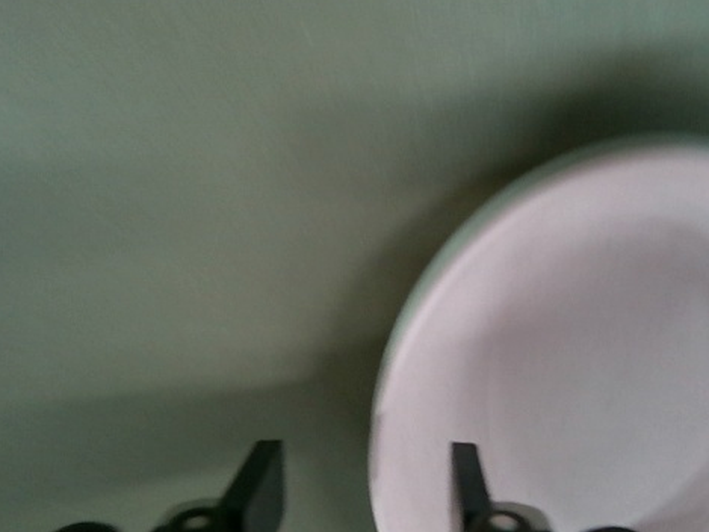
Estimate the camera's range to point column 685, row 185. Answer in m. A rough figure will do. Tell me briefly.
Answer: In camera coordinates, point column 685, row 185 has a depth of 0.17 m.
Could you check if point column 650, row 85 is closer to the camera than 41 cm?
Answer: yes
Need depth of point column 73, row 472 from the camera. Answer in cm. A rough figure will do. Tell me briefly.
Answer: In camera coordinates, point column 73, row 472 has a depth of 21 cm.
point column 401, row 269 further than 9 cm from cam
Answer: yes
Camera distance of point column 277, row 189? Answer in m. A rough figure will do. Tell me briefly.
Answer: Along the camera's viewing axis, point column 277, row 189 is 0.20 m out.
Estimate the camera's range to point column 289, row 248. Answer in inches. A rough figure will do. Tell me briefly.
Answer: The estimated depth of point column 289, row 248 from the camera is 8 in.
